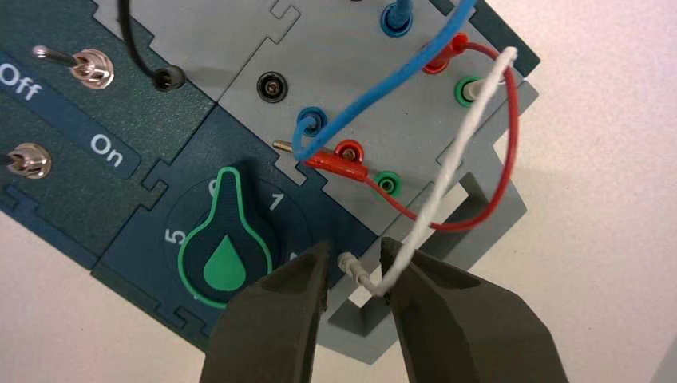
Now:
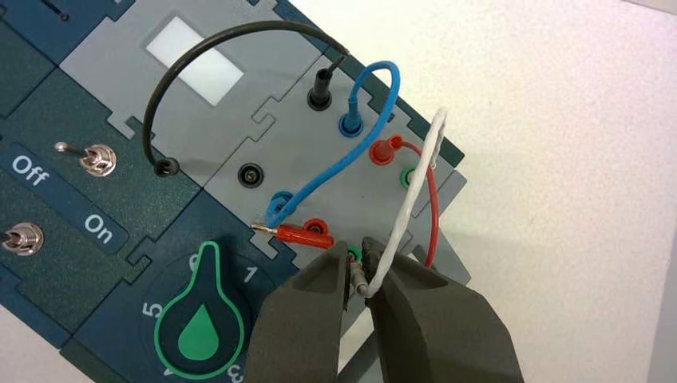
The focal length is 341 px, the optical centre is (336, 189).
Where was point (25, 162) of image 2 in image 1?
[10, 71]
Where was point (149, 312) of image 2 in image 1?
[172, 239]
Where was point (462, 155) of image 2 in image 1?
[537, 63]
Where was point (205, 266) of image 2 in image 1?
[225, 194]
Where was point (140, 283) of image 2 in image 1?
[159, 209]
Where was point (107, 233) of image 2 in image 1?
[117, 155]
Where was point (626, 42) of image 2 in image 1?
out of view
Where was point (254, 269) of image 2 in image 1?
[280, 196]
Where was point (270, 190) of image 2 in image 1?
[296, 105]
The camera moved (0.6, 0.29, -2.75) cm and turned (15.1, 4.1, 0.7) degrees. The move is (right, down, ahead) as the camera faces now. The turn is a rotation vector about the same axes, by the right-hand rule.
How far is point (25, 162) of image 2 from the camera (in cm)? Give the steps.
Match in image 1: (10, 71)
Lens distortion: small
Corrected for the turn = (10, 71) rotated by (-15.1, -4.1, -0.7) degrees = (-21, 164)
Shift in x = -21 - 25 = -46 px
Pixels from centre = -21 - 336 = -357 px
Depth = (focal length * move right - pixels from centre * move ahead) / shift = (341 * 0.6 - (-357) * (-2.75)) / (-46) = (204.6 - 981.75) / (-46) = -777.15 / (-46) = 16.9 cm
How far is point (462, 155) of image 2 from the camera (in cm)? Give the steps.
Match in image 1: (537, 63)
Lens distortion: small
Corrected for the turn = (537, 63) rotated by (-15.1, -4.1, -0.7) degrees = (494, 159)
Shift in x = 494 - 462 = 32 px
Pixels from centre = 494 - 336 = 158 px
Depth = (focal length * move right - pixels from centre * move ahead) / shift = (341 * 0.6 - 158 * (-2.75)) / 32 = (204.6 - (-434.5)) / 32 = 639.1 / 32 = 20.0 cm
